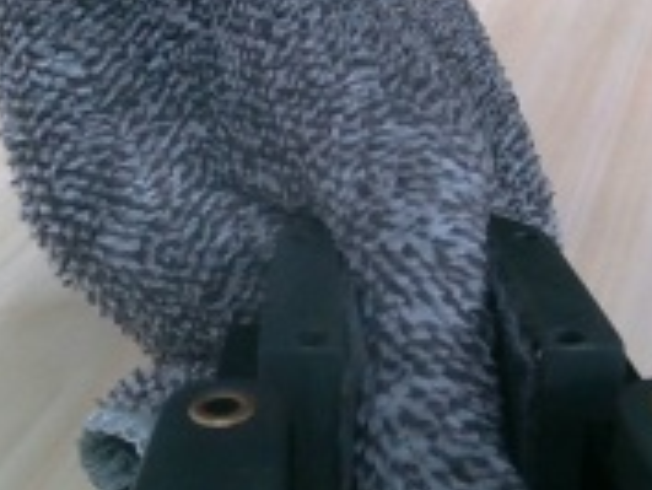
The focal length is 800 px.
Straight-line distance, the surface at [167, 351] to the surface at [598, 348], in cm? Just about 6 centimeters.
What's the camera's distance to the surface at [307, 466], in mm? That's 76 millimeters.
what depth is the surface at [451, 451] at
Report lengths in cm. Approximately 8 centimeters.
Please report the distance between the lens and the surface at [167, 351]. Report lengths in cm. That's 11 centimeters.
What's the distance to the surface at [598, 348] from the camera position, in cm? It's about 7 centimeters away.
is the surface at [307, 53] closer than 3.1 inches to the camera no
